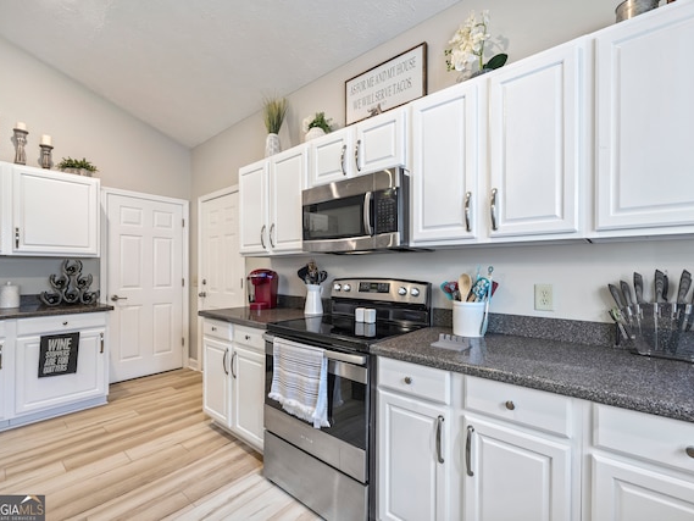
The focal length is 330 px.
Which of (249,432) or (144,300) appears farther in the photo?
(144,300)

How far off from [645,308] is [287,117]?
9.30 ft

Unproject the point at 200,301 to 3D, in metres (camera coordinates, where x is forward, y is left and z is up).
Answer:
(4.10, 1.78, -0.50)

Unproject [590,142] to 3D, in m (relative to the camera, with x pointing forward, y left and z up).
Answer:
(1.22, -0.92, 0.45)

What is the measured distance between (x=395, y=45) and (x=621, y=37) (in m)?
1.42

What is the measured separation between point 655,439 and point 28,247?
4195 millimetres

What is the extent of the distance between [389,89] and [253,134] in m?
1.71

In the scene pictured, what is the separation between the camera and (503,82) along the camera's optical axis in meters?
1.42

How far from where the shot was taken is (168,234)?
4.15 meters

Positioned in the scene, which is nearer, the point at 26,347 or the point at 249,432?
the point at 249,432

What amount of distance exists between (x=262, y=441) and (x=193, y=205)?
126 inches

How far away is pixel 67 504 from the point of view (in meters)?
1.84

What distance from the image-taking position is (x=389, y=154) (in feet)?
5.97

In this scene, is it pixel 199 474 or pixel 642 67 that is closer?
pixel 642 67

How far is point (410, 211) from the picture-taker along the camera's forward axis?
1.75 meters

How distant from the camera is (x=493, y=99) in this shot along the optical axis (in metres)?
1.44

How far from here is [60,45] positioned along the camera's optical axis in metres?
3.11

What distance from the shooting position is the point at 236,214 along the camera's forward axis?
3.62 meters

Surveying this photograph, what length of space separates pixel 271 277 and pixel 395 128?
1.59 meters

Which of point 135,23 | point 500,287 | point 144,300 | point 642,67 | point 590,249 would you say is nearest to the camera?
point 642,67

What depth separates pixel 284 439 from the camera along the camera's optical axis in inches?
74.9

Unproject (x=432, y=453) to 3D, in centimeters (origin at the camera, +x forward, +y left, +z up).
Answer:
(131, -34, -77)

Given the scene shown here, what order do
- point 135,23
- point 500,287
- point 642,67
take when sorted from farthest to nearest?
point 135,23 > point 500,287 > point 642,67
